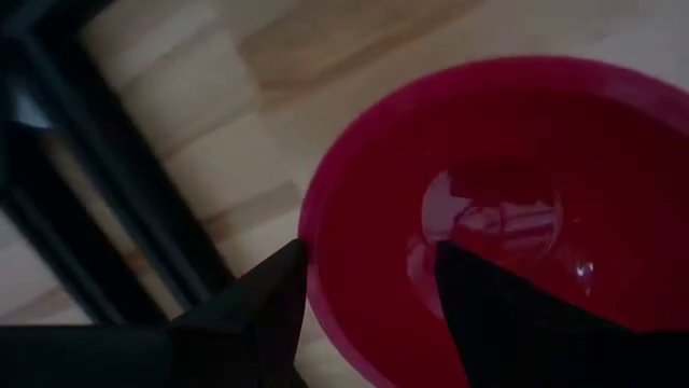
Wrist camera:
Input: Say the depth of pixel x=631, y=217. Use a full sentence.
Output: In this image, the depth of pixel x=631, y=217 is roughly 0.106 metres.
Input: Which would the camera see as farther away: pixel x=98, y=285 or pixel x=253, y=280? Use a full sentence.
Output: As for pixel x=98, y=285 and pixel x=253, y=280, the farther away is pixel x=98, y=285.
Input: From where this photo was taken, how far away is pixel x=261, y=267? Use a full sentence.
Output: Along the camera's viewing axis, pixel x=261, y=267 is 0.084 metres out.
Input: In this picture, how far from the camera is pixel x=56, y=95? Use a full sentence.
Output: From the lens, pixel x=56, y=95 is about 0.141 metres away.
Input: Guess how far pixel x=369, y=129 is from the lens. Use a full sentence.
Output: The camera's distance to pixel x=369, y=129 comes out to 0.093 metres.
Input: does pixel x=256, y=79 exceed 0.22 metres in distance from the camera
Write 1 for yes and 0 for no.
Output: 0
